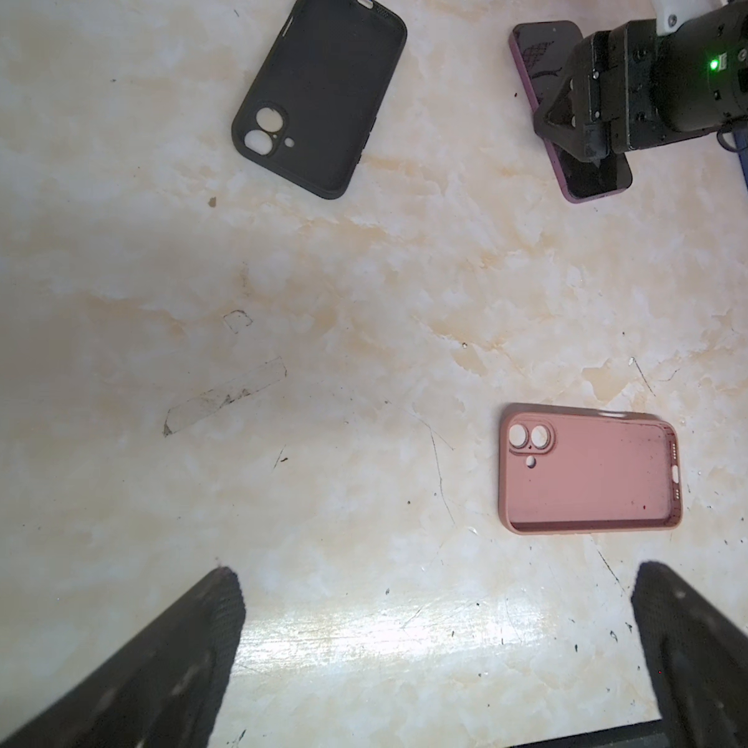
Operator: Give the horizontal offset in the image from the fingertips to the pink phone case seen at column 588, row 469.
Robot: right 11.3cm
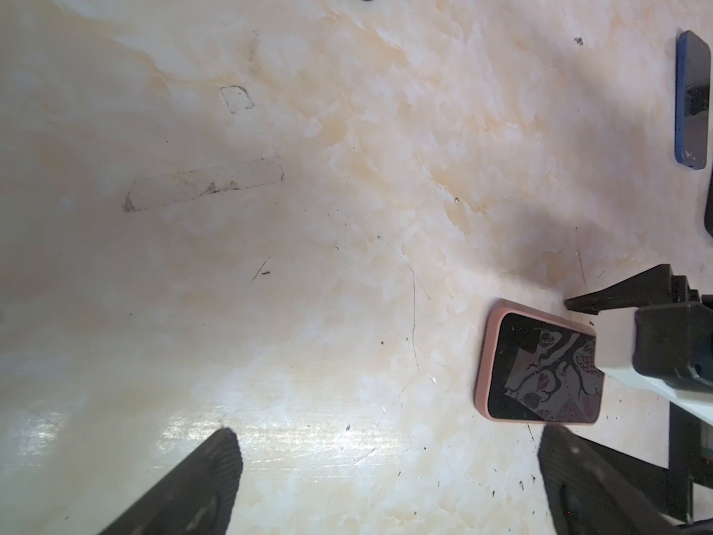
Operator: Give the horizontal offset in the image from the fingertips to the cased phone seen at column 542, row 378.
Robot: right 12.4cm
